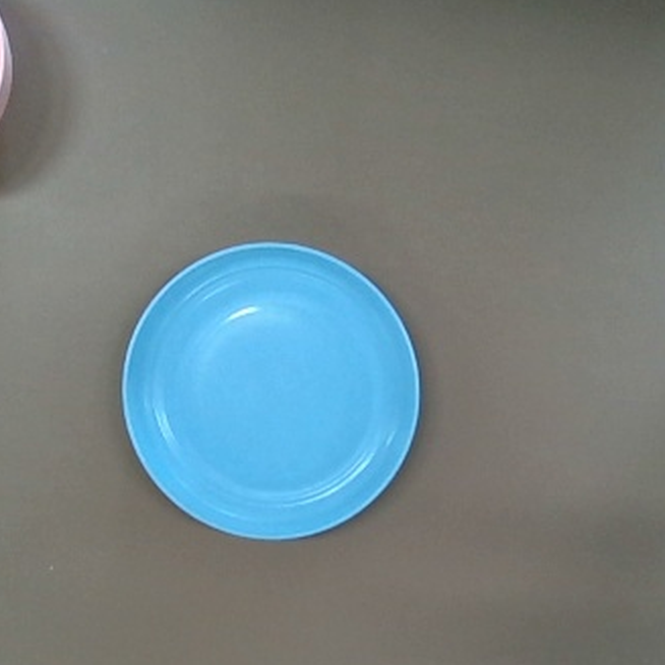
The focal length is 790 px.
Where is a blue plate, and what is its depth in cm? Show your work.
Position in the image: (269, 367)
Opposite edges: (125, 391), (417, 391)
Apparent size = 417 − 125 = 292 px
Physical size ≈ 19.9 cm
Depth = focal length × physical size ÷ apparent size = 790 × 19.9 ÷ 292 = 53.8 cm
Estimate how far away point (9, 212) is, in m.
0.536
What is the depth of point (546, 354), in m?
0.544
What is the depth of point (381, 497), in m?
0.563
